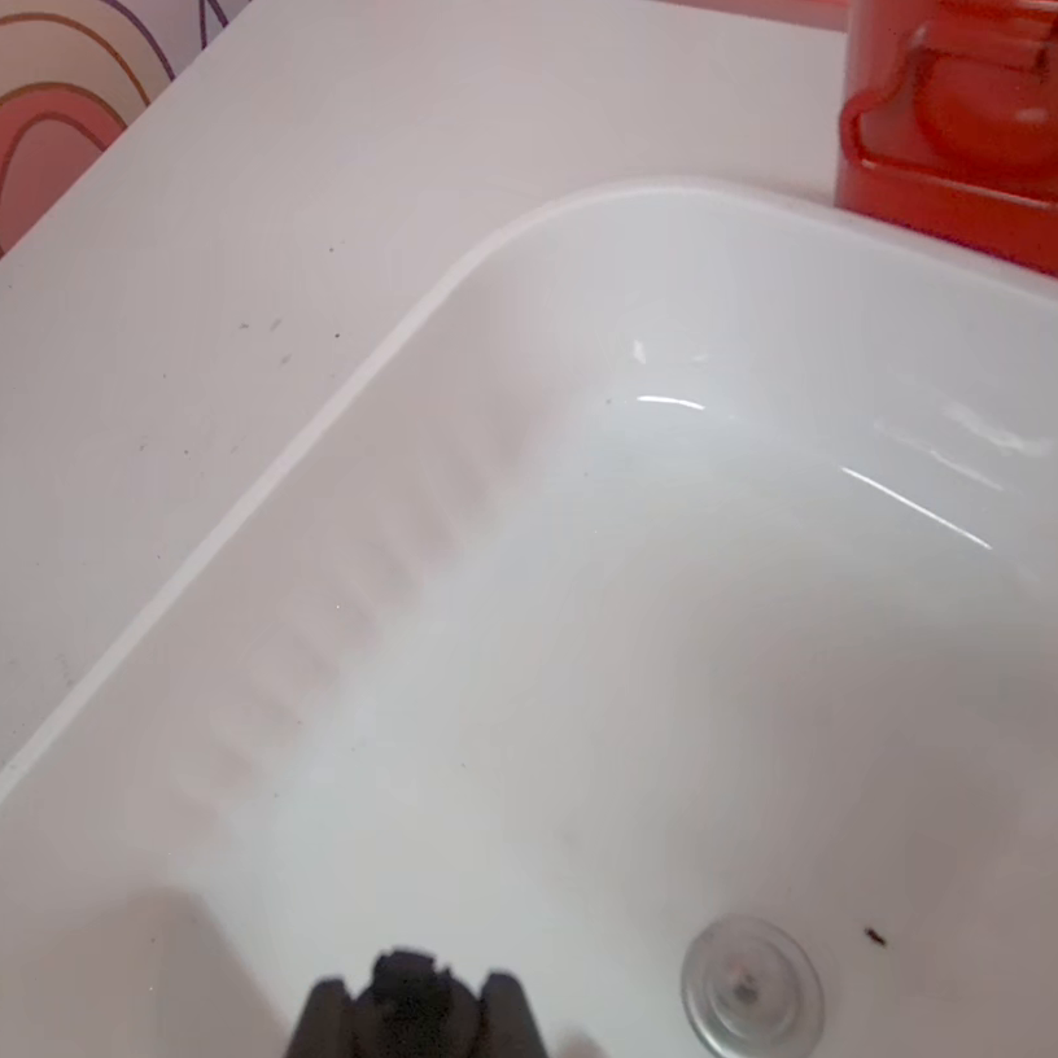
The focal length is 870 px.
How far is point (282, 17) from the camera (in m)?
0.432
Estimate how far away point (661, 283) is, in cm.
22.3
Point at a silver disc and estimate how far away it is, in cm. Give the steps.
Pixel: (752, 992)
Edge pixels: (697, 1038), (807, 955)
Size in the image = sqrt((807 - 697)^2 + (1038 - 955)^2) = 138 px
True size: about 2.7 cm
Depth = focal length * true size / size in the image = 870 * 2.7 / 138 = 17.0 cm
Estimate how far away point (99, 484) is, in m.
0.320
